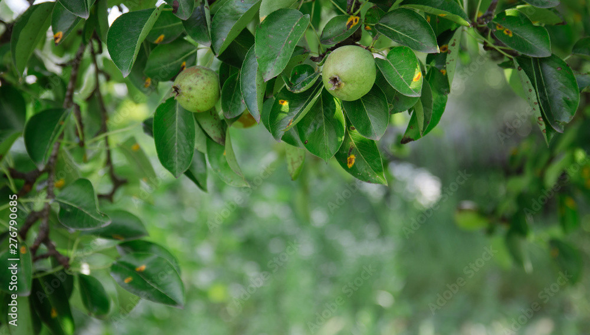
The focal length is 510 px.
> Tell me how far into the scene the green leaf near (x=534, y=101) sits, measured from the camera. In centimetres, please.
40.7
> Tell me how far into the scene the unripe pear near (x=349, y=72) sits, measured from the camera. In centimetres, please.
34.6
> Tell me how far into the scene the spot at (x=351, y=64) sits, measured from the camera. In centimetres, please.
34.9
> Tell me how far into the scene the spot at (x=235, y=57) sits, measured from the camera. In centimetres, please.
41.4
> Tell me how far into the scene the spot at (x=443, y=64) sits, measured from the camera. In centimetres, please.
42.0
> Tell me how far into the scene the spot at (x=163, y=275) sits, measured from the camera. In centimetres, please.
47.3
